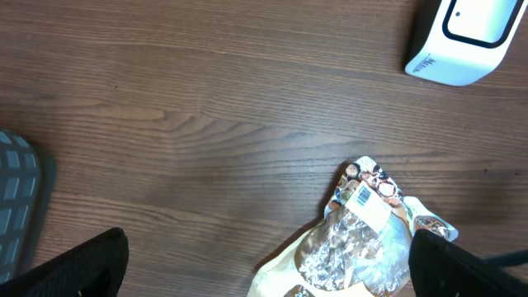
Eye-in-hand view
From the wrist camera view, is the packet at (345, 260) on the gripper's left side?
No.

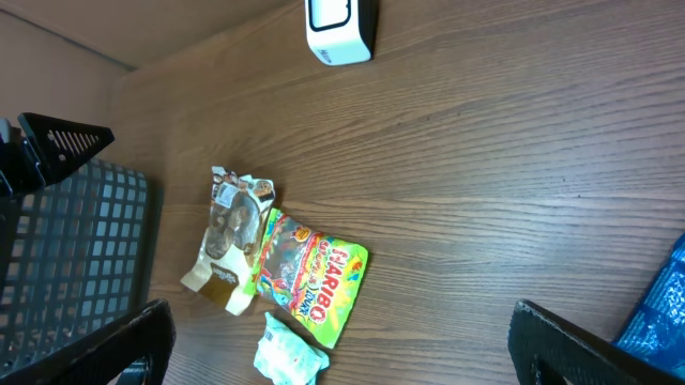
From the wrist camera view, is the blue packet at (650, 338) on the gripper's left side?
No.

